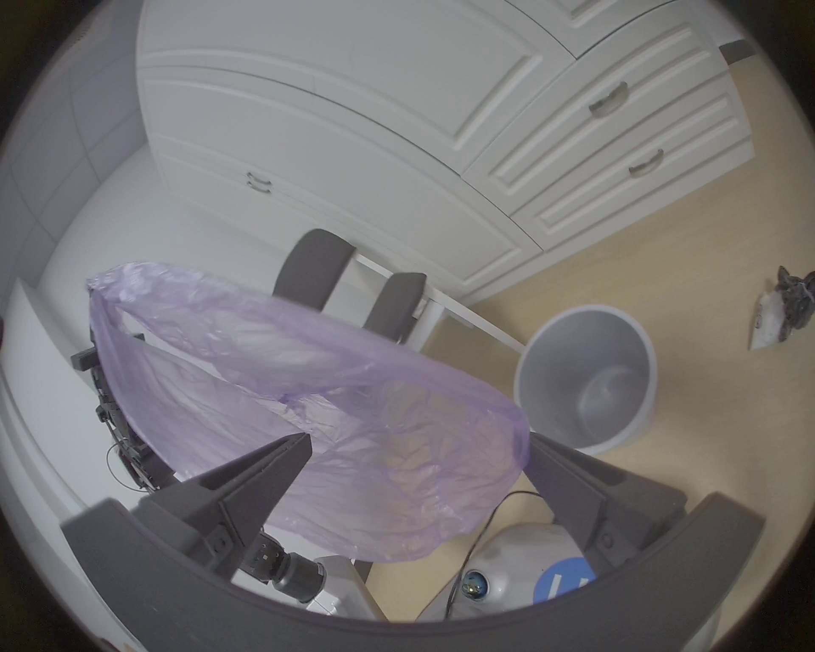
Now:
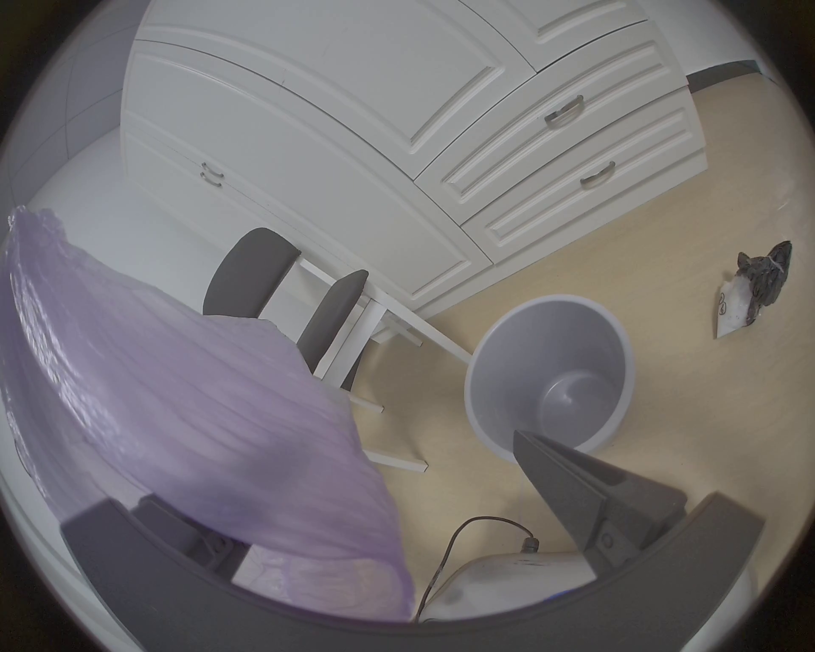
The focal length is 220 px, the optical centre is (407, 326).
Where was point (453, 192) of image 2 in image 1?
[501, 185]
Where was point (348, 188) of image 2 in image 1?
[396, 186]
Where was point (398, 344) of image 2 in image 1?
[450, 325]
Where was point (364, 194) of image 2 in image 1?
[413, 191]
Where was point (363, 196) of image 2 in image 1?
[412, 192]
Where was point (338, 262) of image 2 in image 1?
[391, 253]
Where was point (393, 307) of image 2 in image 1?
[450, 305]
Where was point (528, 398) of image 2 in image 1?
[571, 389]
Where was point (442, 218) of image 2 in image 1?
[491, 210]
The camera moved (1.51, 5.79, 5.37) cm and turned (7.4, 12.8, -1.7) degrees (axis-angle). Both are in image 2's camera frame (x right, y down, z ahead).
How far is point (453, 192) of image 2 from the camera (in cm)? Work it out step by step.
In image 1: (501, 185)
Lens distortion: too large to triangulate
Depth by eye ≈ 52.1 cm
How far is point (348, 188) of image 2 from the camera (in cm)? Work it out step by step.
In image 1: (396, 186)
Lens distortion: too large to triangulate
Depth by eye ≈ 55.5 cm
